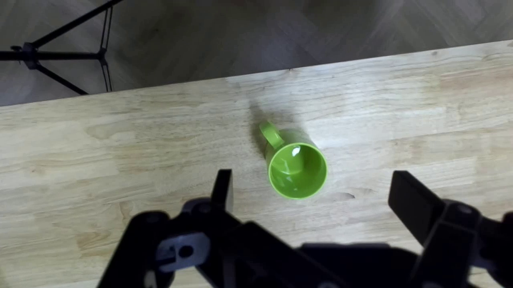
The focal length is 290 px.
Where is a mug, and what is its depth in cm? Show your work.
Location: (294, 157)
Endpoints: (290, 128), (302, 198)
Size in the image = sqrt((302 - 290)**2 + (198 - 128)**2) = 71 px
Physical size ~ 11.4 cm
Distance = focal length * physical size / size in the image = 290 * 11.4 / 71 = 46.6 cm
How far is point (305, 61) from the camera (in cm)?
113.3
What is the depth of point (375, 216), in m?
0.547
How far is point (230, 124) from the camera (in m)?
0.490
